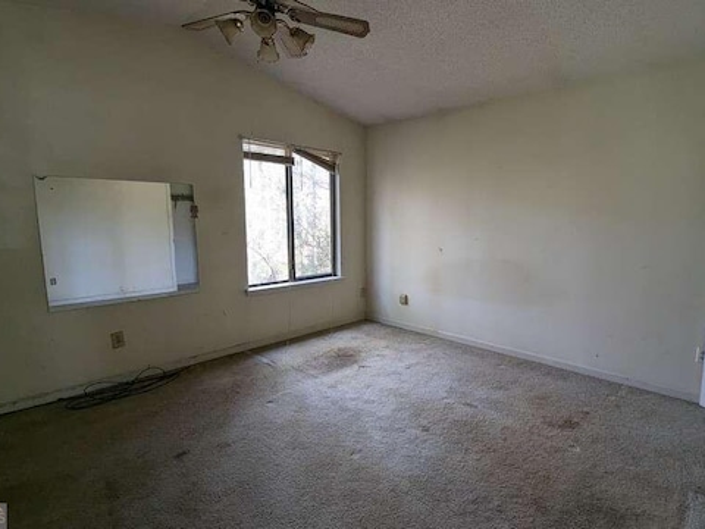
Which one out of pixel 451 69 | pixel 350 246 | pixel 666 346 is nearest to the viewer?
pixel 666 346

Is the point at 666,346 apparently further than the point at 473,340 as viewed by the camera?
No

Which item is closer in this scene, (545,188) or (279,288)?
(545,188)

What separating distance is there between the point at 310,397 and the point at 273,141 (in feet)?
7.99

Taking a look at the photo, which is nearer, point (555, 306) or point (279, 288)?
point (555, 306)

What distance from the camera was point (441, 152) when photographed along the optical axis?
13.1ft

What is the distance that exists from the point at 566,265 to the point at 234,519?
2.89m

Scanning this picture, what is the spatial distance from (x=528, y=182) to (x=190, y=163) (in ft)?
9.53

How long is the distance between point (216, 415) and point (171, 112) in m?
2.38

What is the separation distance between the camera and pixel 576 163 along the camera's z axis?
302 cm

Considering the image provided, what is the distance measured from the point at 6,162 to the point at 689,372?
478cm

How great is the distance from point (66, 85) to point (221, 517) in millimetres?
2918

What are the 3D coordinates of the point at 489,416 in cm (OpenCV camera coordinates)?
(91, 100, 253)

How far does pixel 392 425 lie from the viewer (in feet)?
8.19

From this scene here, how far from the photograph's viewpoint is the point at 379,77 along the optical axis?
11.4ft

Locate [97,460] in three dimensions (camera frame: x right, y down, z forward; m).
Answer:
(-1.35, 1.05, 2.32)

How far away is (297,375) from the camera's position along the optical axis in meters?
3.34

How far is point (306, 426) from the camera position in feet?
8.30

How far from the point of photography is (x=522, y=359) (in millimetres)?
3494

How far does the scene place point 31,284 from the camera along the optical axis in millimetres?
2945

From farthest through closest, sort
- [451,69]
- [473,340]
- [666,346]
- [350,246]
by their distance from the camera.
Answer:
1. [350,246]
2. [473,340]
3. [451,69]
4. [666,346]

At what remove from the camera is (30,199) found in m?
2.91

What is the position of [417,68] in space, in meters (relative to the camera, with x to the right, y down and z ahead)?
(0.55, -1.60, 3.21)
